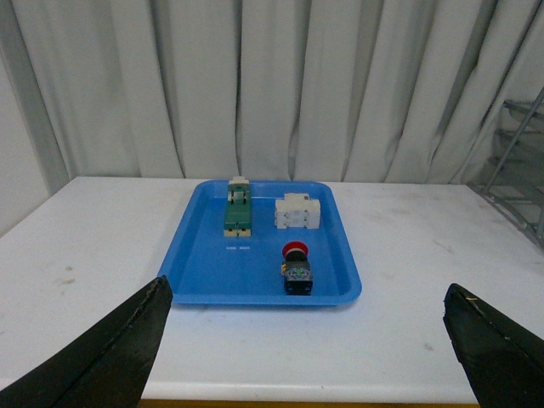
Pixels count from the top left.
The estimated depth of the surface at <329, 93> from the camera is 24.5 in.
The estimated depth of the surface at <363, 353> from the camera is 14.9 in.
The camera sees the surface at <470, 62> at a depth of 23.9 in.
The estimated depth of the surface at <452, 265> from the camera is 20.2 in.
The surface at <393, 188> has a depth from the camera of 28.6 in.
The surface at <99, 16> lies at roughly 22.2 in from the camera.
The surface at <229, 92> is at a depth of 24.6 in.
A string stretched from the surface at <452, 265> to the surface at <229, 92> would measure 18.8 in.
